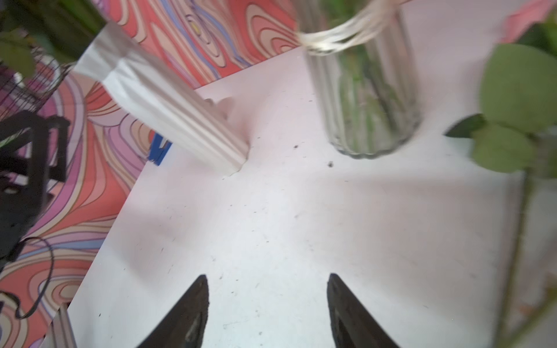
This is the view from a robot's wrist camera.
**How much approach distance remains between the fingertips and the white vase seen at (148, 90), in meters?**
0.198 m from the fingertips.

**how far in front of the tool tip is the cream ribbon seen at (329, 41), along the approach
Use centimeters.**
The cream ribbon seen at (329, 41): 10.6 cm.

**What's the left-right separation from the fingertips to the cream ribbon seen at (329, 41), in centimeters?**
Something like 4.3 cm to the right.

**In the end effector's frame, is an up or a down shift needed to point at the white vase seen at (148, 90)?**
Move the gripper up.

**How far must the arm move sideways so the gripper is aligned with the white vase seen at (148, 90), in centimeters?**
Estimate: 15.4 cm to the left.

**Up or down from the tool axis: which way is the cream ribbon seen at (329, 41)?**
The gripper should go up.

